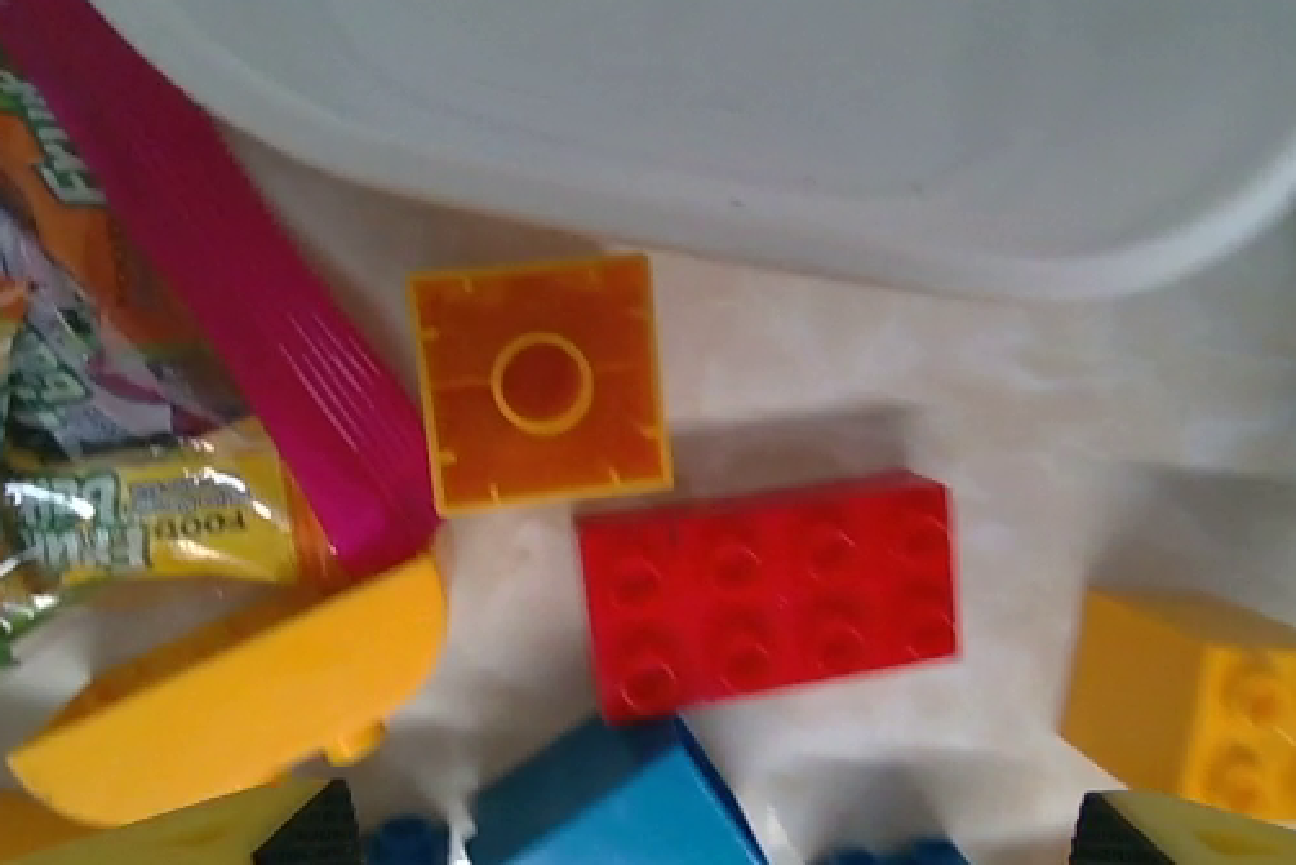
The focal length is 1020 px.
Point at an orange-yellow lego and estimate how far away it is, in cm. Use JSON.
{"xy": [1204, 701], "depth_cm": 16.9}
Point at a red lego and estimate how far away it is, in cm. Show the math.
Position in the image: (804, 584)
Edges: (592, 621), (950, 569)
Size in the image = √((950 − 592)² + (621 − 569)²) = 362 px
True size ≈ 6.2 cm
Distance from the camera = focal length × true size ÷ size in the image = 1020 × 6.2 ÷ 362 = 17.5 cm
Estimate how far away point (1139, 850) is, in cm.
8.1
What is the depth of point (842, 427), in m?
0.188
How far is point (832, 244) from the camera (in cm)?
11.5
